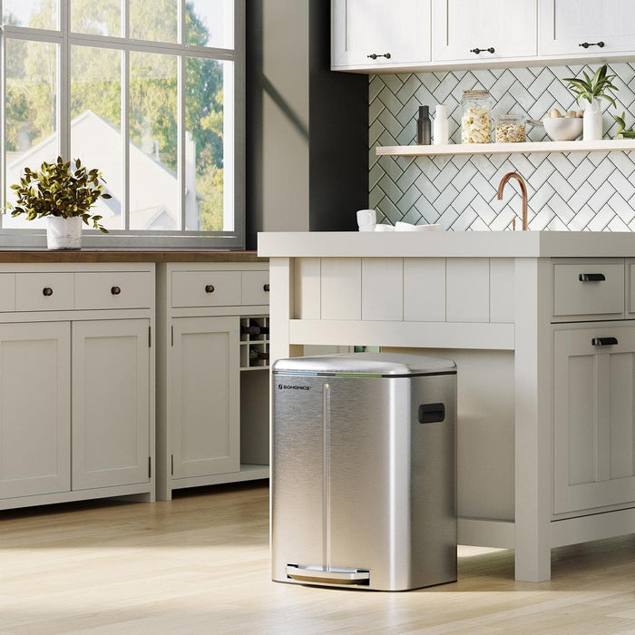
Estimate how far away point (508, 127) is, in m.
7.977
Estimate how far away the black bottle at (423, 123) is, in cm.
830.2
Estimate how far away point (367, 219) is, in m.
8.308
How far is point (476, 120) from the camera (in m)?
8.083
